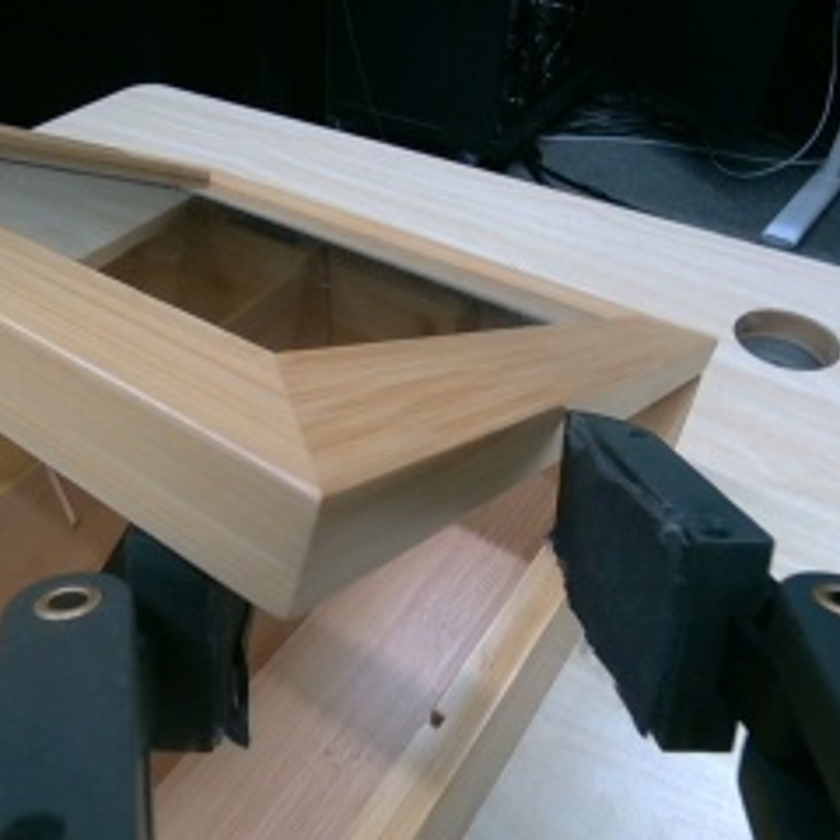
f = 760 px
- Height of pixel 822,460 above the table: 0.0 cm
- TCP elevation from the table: 15.6 cm
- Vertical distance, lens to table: 23.9 cm
